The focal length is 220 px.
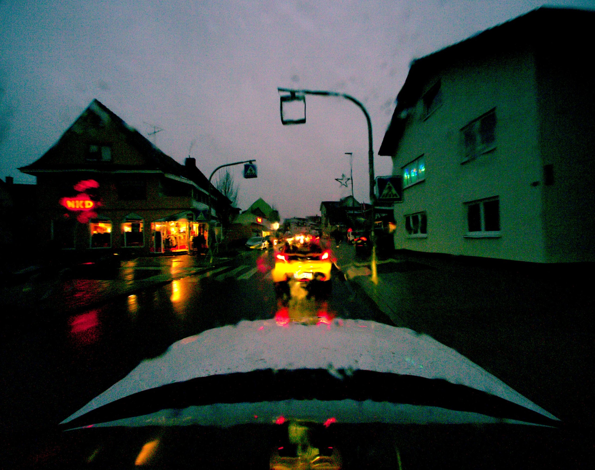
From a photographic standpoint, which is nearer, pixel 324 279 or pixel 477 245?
pixel 324 279

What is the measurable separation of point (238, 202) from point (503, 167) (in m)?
15.5

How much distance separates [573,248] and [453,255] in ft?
11.1

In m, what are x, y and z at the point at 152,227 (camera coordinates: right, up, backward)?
(-12.04, 0.50, -18.04)

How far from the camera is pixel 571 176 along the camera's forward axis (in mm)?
5812

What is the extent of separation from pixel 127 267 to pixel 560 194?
56.6 ft

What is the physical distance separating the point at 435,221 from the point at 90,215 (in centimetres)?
2489

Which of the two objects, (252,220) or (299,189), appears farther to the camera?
(252,220)

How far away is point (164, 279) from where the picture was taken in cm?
868

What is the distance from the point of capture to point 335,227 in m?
60.7

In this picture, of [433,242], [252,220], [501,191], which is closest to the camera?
[501,191]

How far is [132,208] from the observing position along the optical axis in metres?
18.8

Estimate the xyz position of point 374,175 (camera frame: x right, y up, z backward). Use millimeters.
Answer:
(2228, 1765, -6855)

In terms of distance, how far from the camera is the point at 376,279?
6.83 metres

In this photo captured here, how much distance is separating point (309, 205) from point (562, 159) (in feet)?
22.0

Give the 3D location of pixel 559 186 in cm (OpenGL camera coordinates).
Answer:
(673, 121, -580)

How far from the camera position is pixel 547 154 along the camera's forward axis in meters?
5.81

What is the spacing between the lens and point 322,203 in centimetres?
7923

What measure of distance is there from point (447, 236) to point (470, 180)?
238 cm

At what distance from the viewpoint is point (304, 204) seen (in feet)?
20.1

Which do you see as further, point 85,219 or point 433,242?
point 85,219

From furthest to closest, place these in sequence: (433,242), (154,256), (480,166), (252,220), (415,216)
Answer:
(252,220) > (154,256) > (415,216) > (433,242) > (480,166)

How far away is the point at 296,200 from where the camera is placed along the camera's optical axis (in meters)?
6.06
